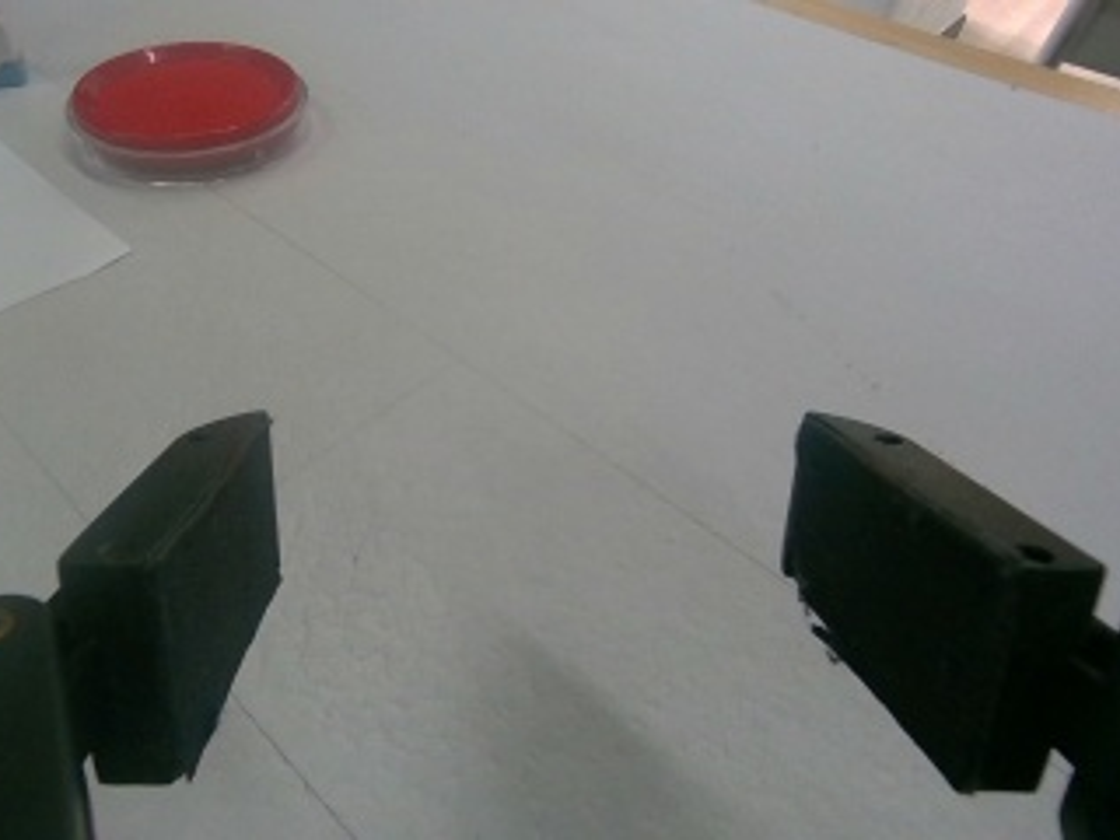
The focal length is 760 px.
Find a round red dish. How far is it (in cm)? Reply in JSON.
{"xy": [183, 110], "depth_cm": 25.2}
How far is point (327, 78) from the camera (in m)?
0.301
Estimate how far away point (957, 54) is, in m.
0.394
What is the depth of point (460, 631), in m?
0.144
